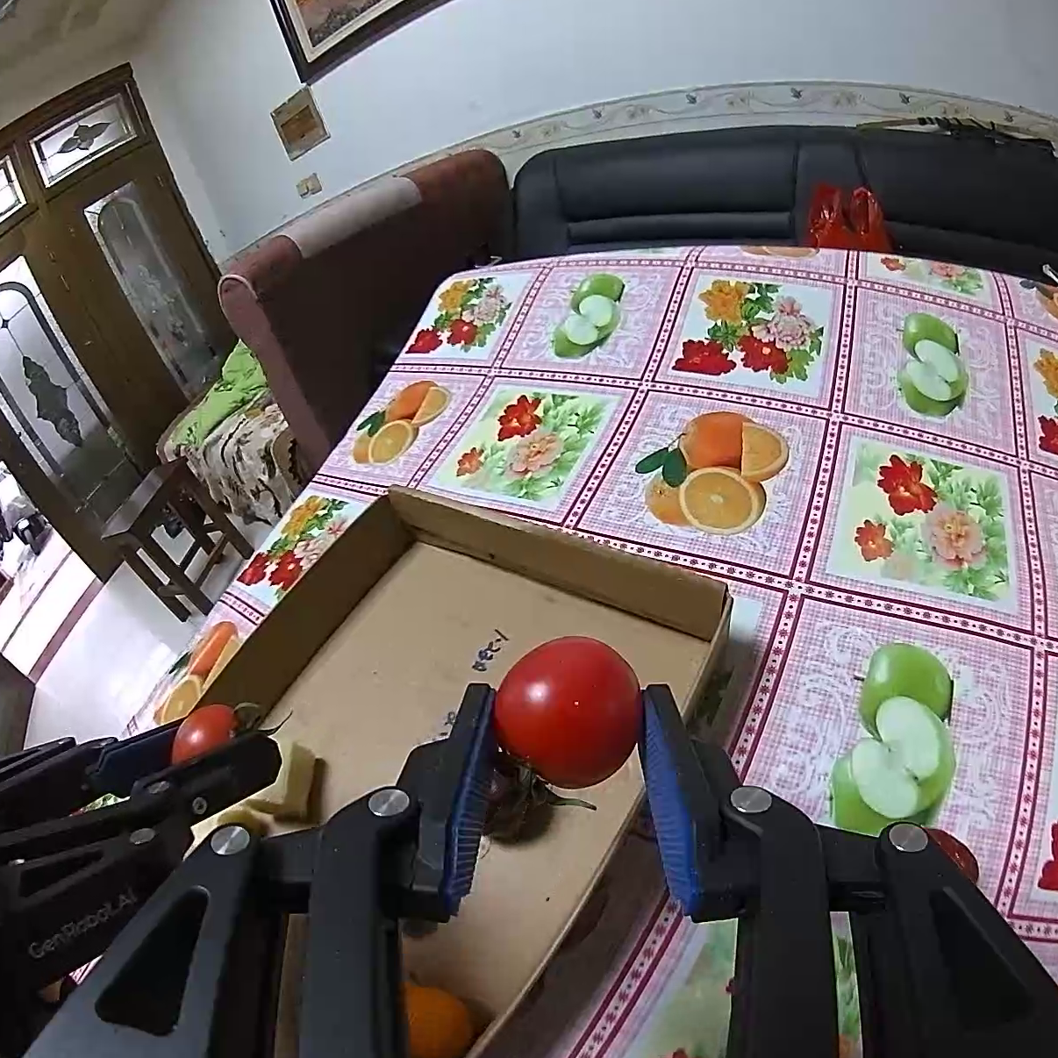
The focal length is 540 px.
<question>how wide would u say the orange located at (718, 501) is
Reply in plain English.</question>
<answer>That'd be about 4 centimeters.</answer>
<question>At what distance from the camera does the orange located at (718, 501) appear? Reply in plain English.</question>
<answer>About 27 centimeters from the camera.</answer>
